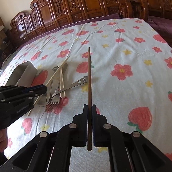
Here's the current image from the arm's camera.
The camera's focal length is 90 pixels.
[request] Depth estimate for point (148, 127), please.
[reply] 13.1 cm
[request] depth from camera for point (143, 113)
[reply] 14.9 cm
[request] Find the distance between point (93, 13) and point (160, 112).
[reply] 125.4 cm
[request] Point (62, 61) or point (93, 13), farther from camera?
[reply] Point (93, 13)
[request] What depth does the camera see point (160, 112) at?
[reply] 13.7 cm
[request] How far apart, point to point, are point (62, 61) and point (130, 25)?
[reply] 39.2 cm
